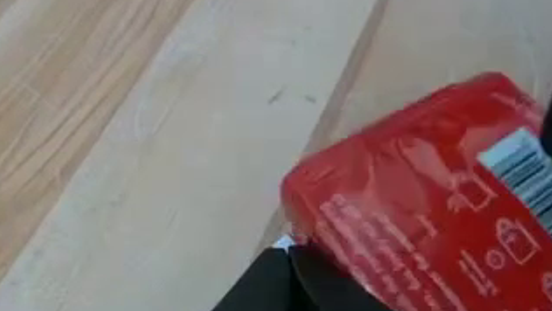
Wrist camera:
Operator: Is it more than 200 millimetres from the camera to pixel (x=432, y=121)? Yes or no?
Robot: no
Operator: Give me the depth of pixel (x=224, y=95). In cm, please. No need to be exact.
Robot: 11 centimetres
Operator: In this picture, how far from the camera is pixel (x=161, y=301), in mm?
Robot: 89 millimetres
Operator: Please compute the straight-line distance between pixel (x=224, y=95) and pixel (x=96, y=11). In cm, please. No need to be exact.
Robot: 3 centimetres
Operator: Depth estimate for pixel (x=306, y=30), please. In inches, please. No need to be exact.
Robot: 5 inches
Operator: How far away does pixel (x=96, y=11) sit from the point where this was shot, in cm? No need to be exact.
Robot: 12 centimetres
